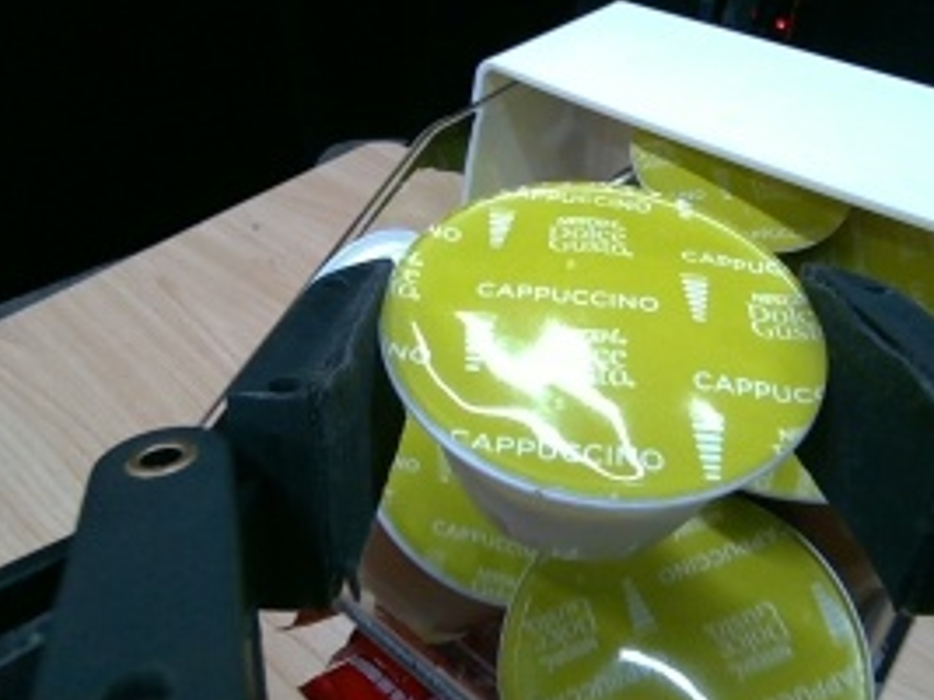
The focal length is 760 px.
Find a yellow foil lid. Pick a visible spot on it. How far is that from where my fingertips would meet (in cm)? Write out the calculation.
Where the fingertips would meet: at (594, 338), depth ≈ 11.2 cm
Yellow foil lid: at (708, 624), depth ≈ 11.1 cm
Forward = object depth − fingertip depth = 11.1 − 11.2 = -0.1 cm
Right of the fingertips ≈ 1.7 cm
Down from the fingertips ≈ 4.2 cm
Straight-line distance = √(forward² + right² + down²) = √((-0.1)² + 1.7² + 4.2²) = 4.5 cm
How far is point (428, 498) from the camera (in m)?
0.129
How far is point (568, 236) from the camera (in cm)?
8.6
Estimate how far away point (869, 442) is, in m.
0.078
